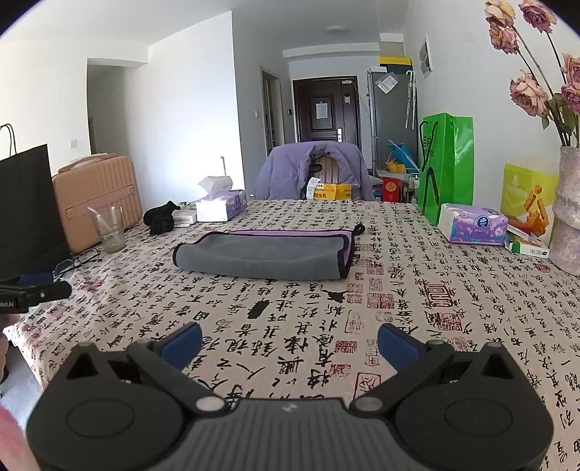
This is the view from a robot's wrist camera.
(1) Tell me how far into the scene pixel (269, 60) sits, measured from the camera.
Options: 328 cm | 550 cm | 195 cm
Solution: 328 cm
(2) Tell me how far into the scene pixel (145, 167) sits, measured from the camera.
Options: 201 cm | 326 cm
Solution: 326 cm
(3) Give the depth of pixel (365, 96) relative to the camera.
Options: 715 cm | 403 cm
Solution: 403 cm
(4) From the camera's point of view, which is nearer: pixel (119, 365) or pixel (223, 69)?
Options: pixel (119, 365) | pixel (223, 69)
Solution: pixel (119, 365)
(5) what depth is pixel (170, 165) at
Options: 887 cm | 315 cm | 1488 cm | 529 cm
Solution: 315 cm
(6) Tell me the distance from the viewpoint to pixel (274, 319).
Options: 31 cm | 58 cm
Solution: 31 cm
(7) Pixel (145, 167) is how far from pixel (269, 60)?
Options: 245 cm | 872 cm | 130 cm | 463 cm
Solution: 245 cm
